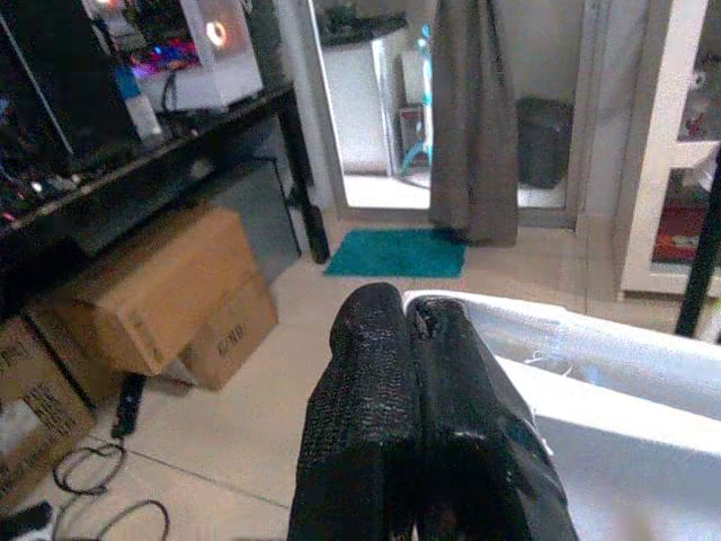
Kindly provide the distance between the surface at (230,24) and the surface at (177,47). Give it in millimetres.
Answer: 148mm.
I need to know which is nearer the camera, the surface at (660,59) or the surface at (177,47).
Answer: The surface at (660,59).
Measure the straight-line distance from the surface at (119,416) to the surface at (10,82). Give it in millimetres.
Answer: 821mm.
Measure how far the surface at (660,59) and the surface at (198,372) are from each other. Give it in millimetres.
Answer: 1342mm.
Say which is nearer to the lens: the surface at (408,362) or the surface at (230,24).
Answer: The surface at (408,362).
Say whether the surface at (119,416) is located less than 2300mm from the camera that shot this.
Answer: Yes.
